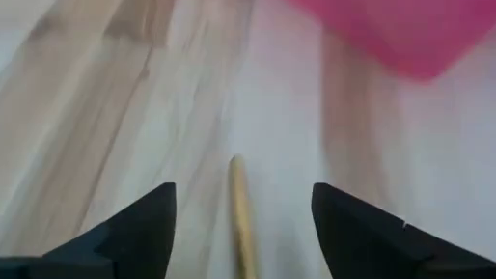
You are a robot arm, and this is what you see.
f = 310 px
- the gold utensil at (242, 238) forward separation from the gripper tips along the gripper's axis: 0.011 meters
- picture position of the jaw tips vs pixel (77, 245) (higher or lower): higher
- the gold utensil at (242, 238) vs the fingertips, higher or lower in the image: lower
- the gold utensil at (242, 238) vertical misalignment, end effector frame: down 0.026 meters
